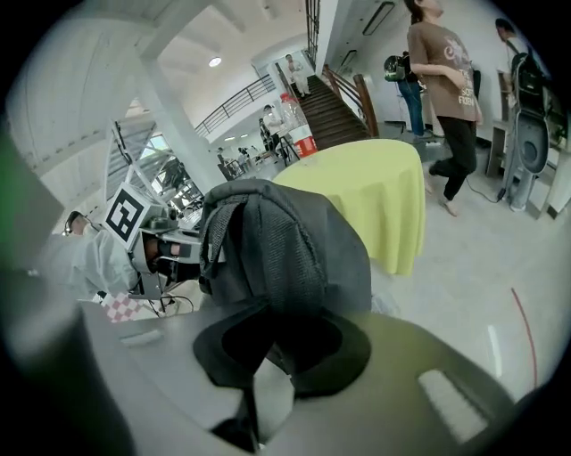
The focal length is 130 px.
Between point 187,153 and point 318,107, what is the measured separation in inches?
148.52

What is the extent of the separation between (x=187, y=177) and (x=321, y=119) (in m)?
3.396

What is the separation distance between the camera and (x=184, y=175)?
1158mm

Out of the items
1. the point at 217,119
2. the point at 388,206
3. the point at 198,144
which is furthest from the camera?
the point at 217,119

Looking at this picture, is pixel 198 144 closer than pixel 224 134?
Yes

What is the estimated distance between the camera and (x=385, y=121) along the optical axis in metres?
3.064

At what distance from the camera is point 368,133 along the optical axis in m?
2.256

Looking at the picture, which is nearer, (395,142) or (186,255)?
(186,255)

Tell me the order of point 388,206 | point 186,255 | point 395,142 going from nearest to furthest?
1. point 186,255
2. point 388,206
3. point 395,142

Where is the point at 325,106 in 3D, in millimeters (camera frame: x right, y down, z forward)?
(1065, -3331, 2890)

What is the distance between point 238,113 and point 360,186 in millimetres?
7274

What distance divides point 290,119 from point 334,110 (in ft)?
12.040

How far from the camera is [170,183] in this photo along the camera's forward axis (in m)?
1.032

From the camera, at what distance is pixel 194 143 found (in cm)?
109.8

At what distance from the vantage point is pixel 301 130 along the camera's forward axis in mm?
467

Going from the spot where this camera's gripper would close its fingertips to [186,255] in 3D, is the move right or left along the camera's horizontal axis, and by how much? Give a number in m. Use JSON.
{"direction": "left", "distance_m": 0.152}

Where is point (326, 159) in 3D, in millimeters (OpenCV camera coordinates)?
(178, -297, 544)

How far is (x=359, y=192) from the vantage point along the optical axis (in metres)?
0.279

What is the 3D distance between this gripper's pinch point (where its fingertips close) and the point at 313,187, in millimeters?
328

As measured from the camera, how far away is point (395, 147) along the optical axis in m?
0.374

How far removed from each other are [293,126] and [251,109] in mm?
6606

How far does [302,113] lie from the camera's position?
0.448 meters

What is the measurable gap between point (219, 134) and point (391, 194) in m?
7.913

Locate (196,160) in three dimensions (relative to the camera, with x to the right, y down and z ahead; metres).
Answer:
(-0.892, -0.661, 1.112)

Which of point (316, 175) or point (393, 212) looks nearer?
point (393, 212)

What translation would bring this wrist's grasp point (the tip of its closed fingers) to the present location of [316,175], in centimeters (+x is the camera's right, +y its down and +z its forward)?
(11.1, -23.6, 34.1)
